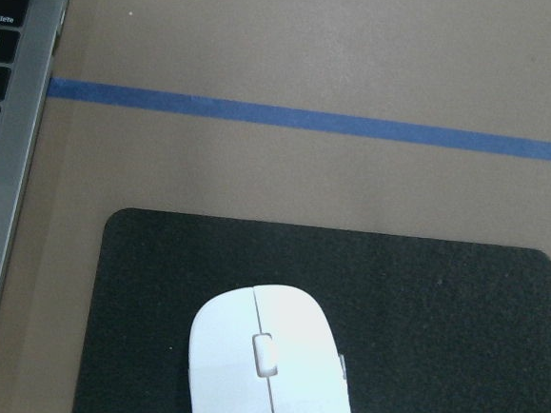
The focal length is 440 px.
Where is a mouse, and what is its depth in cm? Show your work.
Pixel: (268, 383)
Edges: (188, 363), (344, 363)
Size in pixels = 344 - 188 = 156 px
Actual size ~ 6.0 cm
Distance from the camera = focal length * actual size / size in pixels = 440 * 6.0 / 156 = 16.9 cm
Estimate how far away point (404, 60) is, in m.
0.23
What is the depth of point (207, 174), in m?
0.20
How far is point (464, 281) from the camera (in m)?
0.20
